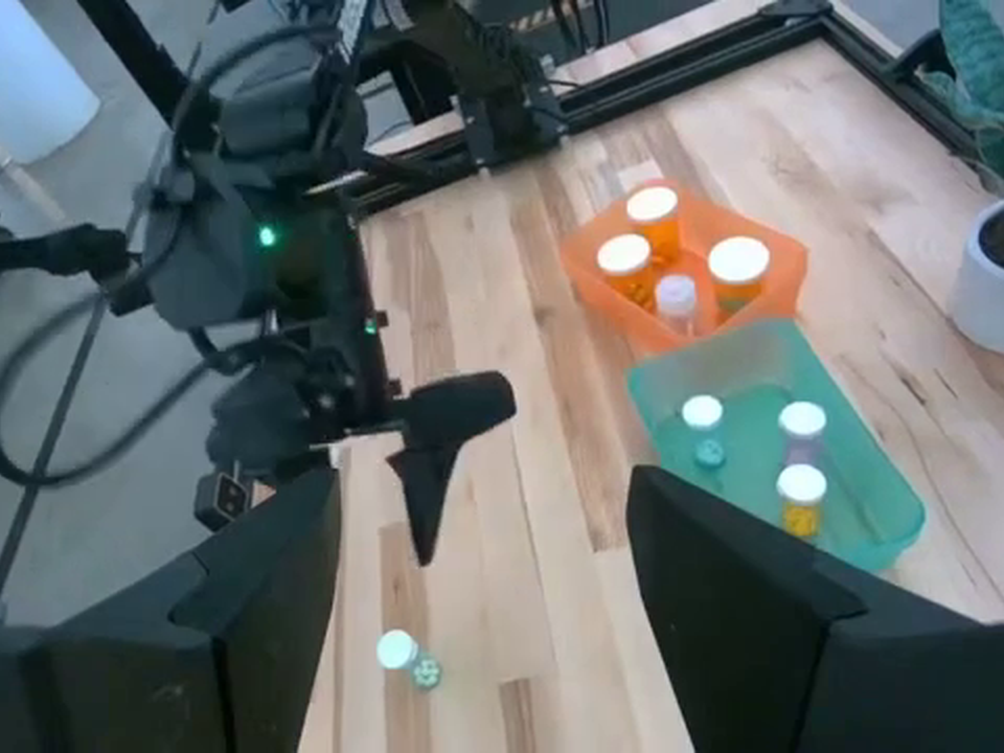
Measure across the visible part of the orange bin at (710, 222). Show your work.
True size ≈ 17.6 cm
Edges: (578, 289), (779, 233)
Apparent size = √((779 − 578)² + (289 − 233)²) = 209 px
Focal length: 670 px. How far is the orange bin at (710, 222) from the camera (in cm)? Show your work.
Depth = focal length × true size / apparent size = 670 × 17.6 / 209 = 56.4 cm
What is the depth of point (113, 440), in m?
2.330
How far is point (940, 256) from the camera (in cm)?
55.6
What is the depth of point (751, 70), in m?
0.811
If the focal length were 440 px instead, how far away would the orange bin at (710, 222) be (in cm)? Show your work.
Depth = focal length × true size / apparent size = 440 × 17.6 / 209 = 37.1 cm
